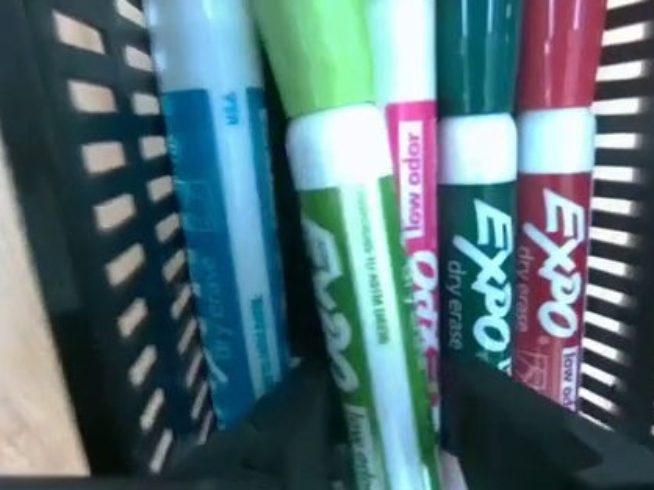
> To get to the red marker located at column 554, row 254 in this view, which way must the green marker located at column 312, row 24 slide, left or right?
right
> which direction in depth does the red marker located at column 554, row 254 travel to get to the green marker located at column 312, row 24: farther from the camera or closer to it?
closer
> As seen in the frame, should the red marker located at column 554, row 254 be carried up or down to reach the green marker located at column 312, row 24?
up
